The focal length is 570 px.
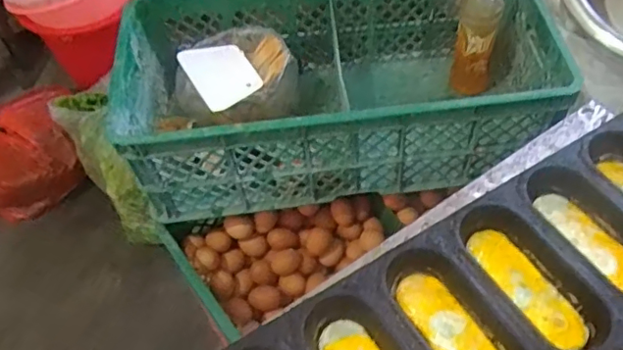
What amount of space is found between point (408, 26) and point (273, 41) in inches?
9.84

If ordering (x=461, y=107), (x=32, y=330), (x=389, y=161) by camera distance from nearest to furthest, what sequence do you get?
(x=461, y=107), (x=389, y=161), (x=32, y=330)

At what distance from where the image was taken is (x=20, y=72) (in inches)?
81.38

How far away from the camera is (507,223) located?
23.45 inches

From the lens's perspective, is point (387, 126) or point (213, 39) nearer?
point (387, 126)

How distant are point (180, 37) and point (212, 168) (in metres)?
0.318

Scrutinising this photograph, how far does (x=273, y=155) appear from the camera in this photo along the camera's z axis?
828mm

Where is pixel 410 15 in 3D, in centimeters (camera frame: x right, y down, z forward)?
(17.9, -28.4, 101.9)

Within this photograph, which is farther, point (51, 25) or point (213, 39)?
point (51, 25)

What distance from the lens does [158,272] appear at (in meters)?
1.512

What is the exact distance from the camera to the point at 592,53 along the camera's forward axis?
888 millimetres

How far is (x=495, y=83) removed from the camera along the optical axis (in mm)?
1042

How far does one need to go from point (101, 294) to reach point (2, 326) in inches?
9.15

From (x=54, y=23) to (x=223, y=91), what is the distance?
1042mm

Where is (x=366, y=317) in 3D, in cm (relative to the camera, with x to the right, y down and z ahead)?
(5.6, 14.4, 56.0)

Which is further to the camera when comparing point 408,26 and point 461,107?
point 408,26

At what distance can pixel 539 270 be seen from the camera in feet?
1.878

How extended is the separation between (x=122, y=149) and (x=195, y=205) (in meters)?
0.153

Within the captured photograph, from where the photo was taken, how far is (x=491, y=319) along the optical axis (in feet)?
1.752

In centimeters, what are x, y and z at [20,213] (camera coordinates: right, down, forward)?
(-79.1, 10.9, 164.5)

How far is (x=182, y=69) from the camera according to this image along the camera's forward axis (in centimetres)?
94.6

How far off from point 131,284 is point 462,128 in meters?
1.047

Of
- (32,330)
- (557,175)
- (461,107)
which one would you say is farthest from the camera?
(32,330)
